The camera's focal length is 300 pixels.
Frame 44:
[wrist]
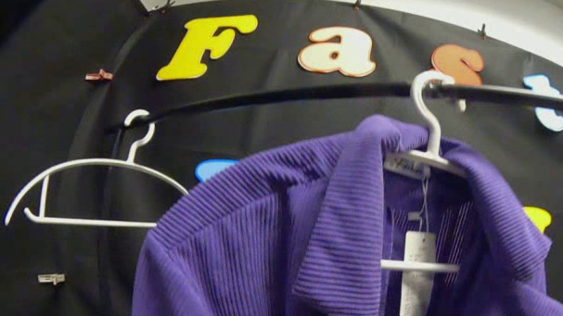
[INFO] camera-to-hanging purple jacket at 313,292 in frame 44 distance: 13.5 cm
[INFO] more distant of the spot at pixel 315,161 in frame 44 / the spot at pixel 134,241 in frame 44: the spot at pixel 134,241 in frame 44
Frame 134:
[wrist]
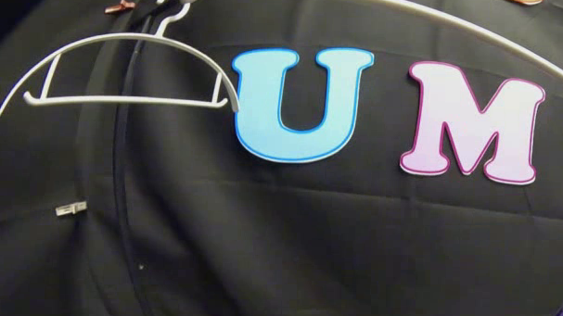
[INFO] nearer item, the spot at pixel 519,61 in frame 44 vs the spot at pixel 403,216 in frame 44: the spot at pixel 403,216 in frame 44
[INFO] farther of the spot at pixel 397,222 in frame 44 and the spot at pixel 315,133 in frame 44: the spot at pixel 315,133 in frame 44
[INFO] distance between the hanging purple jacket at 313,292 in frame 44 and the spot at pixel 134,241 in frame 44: 71.8 cm
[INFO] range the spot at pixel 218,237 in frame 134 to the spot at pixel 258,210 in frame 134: 12.3 cm
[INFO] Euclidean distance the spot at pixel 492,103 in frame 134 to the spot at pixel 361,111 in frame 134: 28.8 cm
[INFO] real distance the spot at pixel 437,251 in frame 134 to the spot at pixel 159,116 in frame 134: 75.3 cm
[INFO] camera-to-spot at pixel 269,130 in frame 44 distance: 81.0 cm
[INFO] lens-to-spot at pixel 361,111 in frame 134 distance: 59.8 cm
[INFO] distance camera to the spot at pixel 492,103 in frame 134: 51.6 cm
